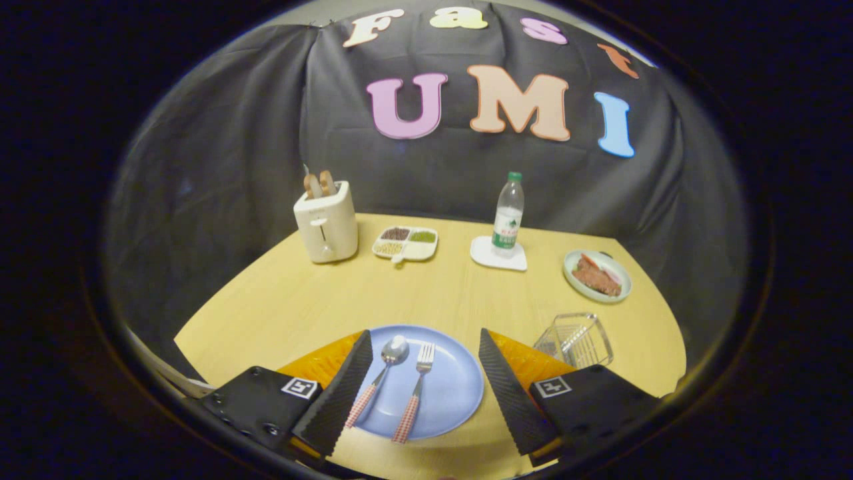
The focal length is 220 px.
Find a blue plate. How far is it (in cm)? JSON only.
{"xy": [451, 392], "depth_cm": 23.5}
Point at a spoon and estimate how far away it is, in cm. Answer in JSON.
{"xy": [395, 351], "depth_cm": 29.4}
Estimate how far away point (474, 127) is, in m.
0.58
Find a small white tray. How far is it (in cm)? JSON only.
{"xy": [418, 251], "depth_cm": 52.8}
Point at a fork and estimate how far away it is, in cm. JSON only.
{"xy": [428, 349], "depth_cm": 30.3}
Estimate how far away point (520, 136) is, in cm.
56.5
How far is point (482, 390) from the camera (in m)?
0.22
